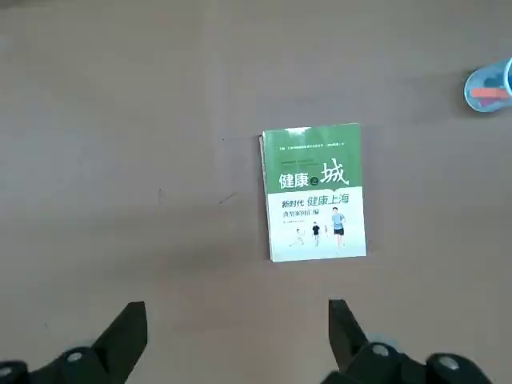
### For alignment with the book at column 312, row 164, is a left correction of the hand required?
no

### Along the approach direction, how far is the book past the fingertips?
40.8 cm

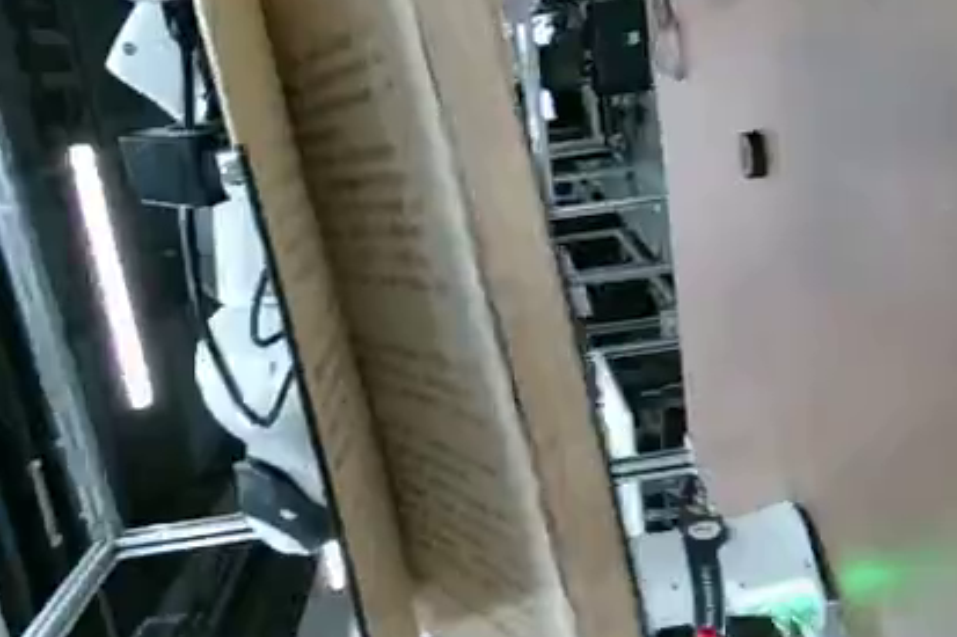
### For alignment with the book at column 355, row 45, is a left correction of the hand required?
yes

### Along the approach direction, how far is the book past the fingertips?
6.3 cm

